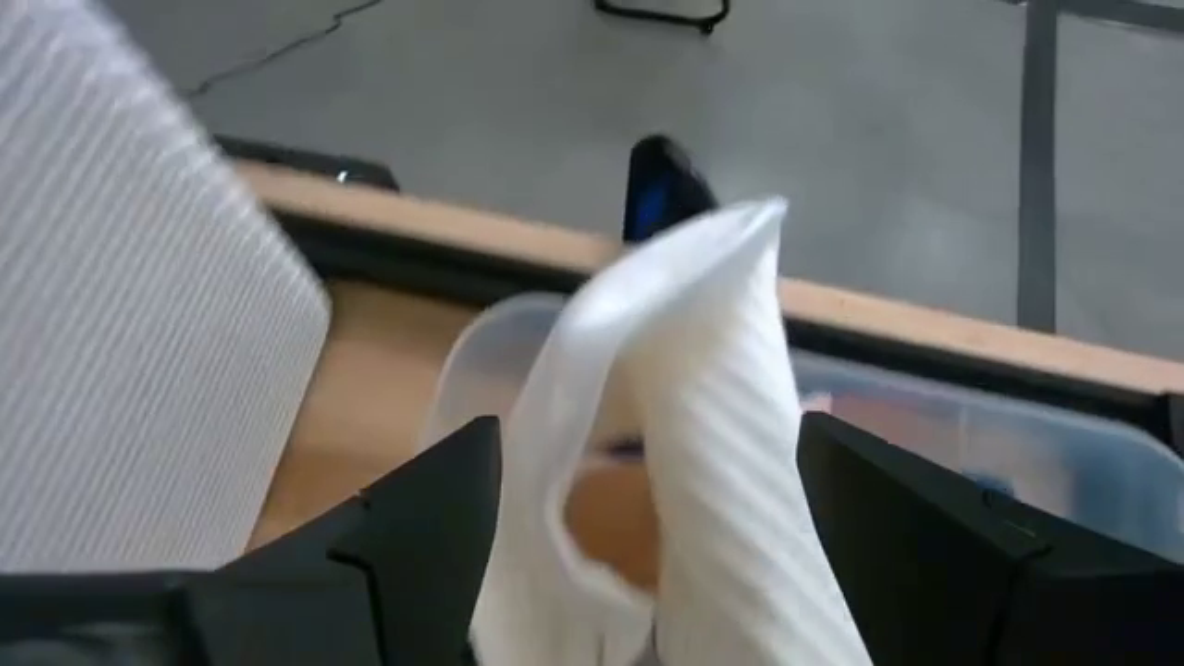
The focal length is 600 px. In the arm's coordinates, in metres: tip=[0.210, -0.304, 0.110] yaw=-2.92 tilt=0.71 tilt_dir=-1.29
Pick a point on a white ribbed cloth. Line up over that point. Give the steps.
White ribbed cloth: at (718, 500)
Spot straight below the gripper: (647, 487)
Gap right in the image ≈ 0.021 m
Gap up in the image ≈ -0.006 m
Image right, in the arm's axes = (cos(yaw), sin(yaw)) = (cos(-2.92), sin(-2.92)) = (-0.976, -0.220)
Image up, in the arm's axes = (-sin(yaw), cos(yaw)) = (0.220, -0.976)
Move = gap right · image right + gap up · image up = 0.021 · (-0.976, -0.220) + (-0.006) · (0.220, -0.976) = (-0.022, 0.001) m
Target = tip + move = (0.210, -0.304) + (-0.022, 0.001) = (0.188, -0.303) m
Length of the move = √((-0.022)² + 0.001²) = 0.022 m
Lined up already (within 0.02 m)? 0.022 ≥ 0.02, so no
